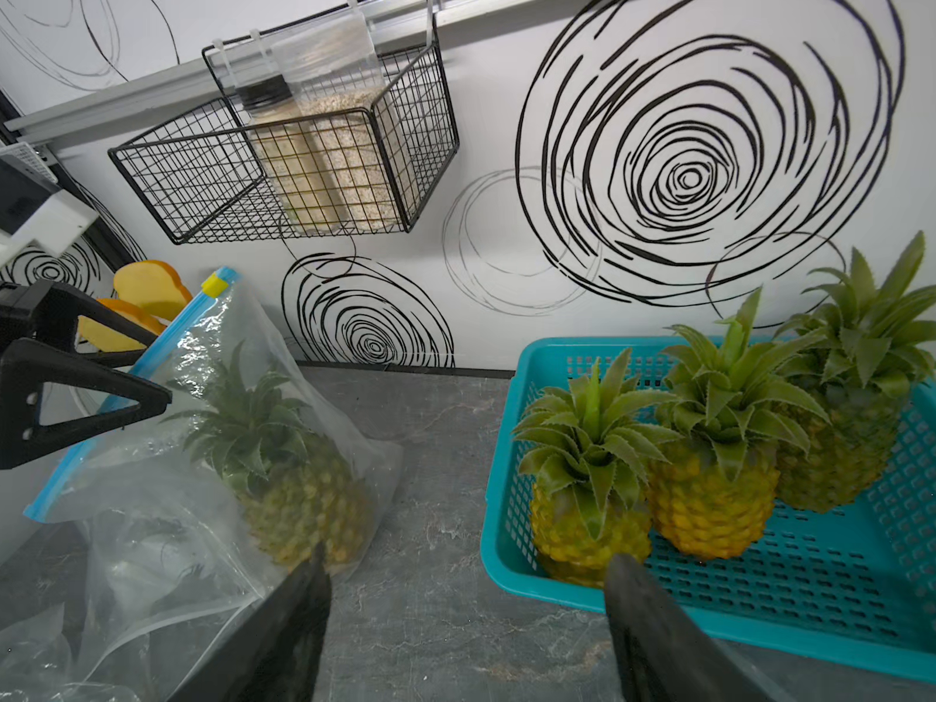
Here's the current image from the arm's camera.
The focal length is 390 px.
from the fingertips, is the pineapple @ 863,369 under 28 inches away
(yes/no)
Yes
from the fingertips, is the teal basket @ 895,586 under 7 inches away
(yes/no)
No
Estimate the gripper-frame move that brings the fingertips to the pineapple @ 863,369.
Right: 10.2 inches, down: 1.5 inches, forward: 6.5 inches
